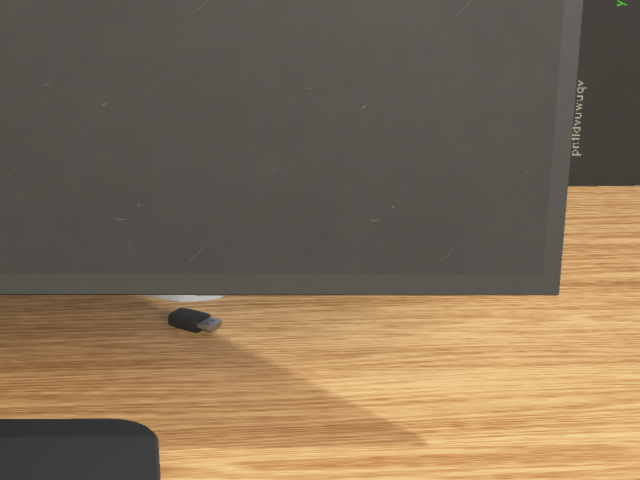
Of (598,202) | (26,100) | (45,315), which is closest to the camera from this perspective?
(26,100)

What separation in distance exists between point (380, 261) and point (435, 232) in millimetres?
30

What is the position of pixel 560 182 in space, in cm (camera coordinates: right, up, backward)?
(11.7, 2.8, -98.7)

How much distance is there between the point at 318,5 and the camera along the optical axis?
94.6cm

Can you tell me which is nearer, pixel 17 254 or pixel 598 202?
pixel 17 254

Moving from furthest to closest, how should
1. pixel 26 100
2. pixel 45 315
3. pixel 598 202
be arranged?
pixel 598 202 > pixel 45 315 > pixel 26 100

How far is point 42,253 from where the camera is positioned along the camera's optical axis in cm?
97.3

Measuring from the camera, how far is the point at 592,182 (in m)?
1.798

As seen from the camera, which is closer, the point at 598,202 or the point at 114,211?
the point at 114,211

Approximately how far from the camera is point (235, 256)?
3.224 feet

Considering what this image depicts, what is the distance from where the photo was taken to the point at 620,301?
1.329 meters

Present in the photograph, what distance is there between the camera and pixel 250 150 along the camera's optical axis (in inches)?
38.03

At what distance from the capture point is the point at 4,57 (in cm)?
93.9

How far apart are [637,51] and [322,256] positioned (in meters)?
0.841

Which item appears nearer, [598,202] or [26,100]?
[26,100]

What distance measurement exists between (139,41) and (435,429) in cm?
30.7

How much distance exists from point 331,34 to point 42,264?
0.580 feet

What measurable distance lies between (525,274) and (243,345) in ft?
0.911

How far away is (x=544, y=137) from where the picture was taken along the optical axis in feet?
3.210

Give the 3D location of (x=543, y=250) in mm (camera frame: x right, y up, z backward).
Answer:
(110, -5, -998)

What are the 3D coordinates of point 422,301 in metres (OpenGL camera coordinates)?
(0.066, -0.040, -1.315)

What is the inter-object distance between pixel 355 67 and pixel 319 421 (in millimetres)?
252

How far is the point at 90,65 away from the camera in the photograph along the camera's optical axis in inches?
37.19
